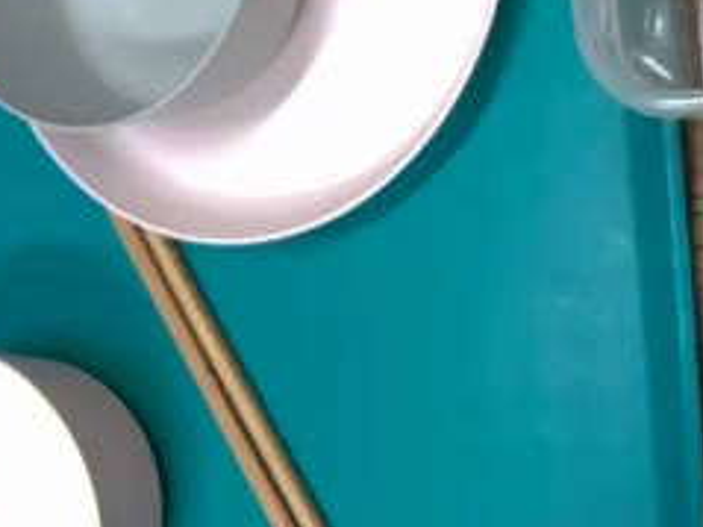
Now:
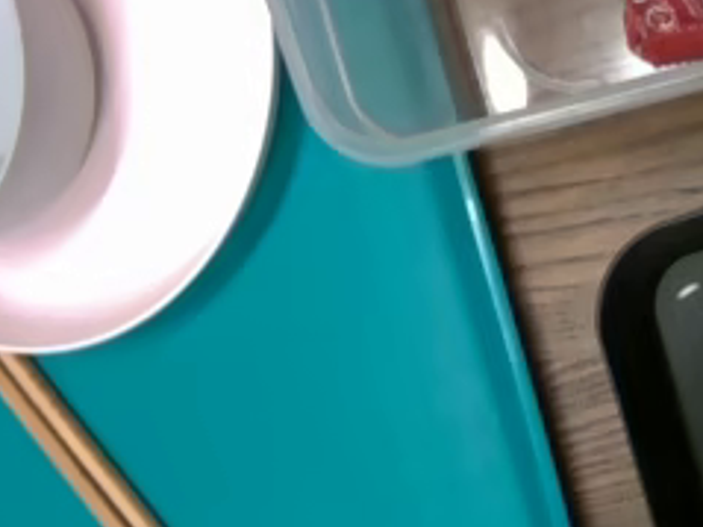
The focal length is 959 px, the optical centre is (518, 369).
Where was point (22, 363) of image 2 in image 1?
[167, 247]
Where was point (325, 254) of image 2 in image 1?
[502, 196]
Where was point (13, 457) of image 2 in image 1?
[139, 342]
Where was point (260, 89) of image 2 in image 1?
[475, 17]
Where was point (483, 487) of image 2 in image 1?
[619, 460]
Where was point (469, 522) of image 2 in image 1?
[596, 493]
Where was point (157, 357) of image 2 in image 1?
[307, 269]
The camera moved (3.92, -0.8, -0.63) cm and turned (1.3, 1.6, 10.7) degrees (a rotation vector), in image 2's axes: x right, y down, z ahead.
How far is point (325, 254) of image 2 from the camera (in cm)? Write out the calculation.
Match in image 1: (502, 196)
Lens distortion: small
Without the rotation = (502, 196) rotated by (-1.3, -1.6, -10.7) degrees = (446, 226)
Parallax in x = 446 - 325 = 121 px
Pixels from centre = 446 - 518 = -72 px
Depth = (focal length × move right - pixels from centre × move ahead) / parallax = (959 × 3.92 - (-72) × (-0.63)) / 121 = (3759.28 - 45.36) / 121 = 3713.92 / 121 = 30.7 cm
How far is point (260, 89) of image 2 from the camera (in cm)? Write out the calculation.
Match in image 1: (475, 17)
Lens distortion: small
Without the rotation = (475, 17) rotated by (-1.3, -1.6, -10.7) degrees = (386, 57)
Parallax in x = 386 - 260 = 126 px
Pixels from centre = 386 - 518 = -132 px
Depth = (focal length × move right - pixels from centre × move ahead) / parallax = (959 × 3.92 - (-132) × (-0.63)) / 126 = (3759.28 - 83.16) / 126 = 3676.12 / 126 = 29.2 cm
